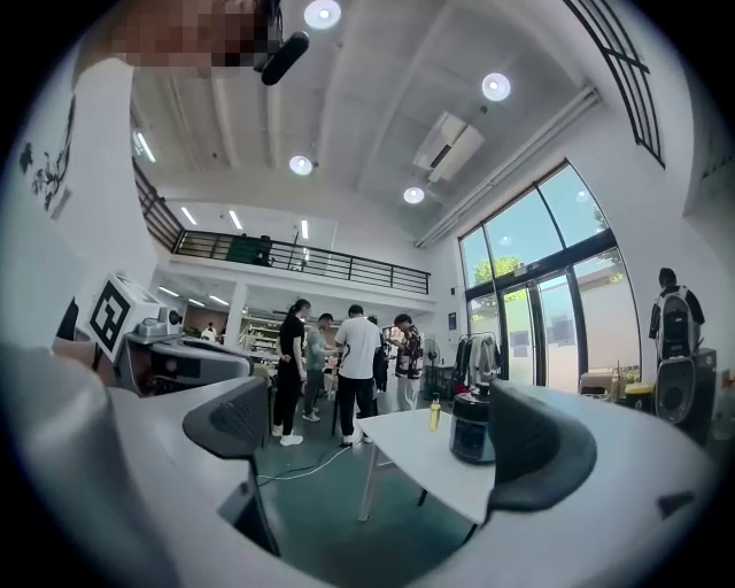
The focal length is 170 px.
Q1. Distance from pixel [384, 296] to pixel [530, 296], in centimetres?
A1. 371 cm

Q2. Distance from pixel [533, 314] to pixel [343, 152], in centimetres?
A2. 646 cm

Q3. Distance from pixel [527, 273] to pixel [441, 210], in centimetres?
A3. 368 cm

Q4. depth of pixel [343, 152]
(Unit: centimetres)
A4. 432 cm

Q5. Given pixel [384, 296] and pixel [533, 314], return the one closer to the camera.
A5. Pixel [533, 314]

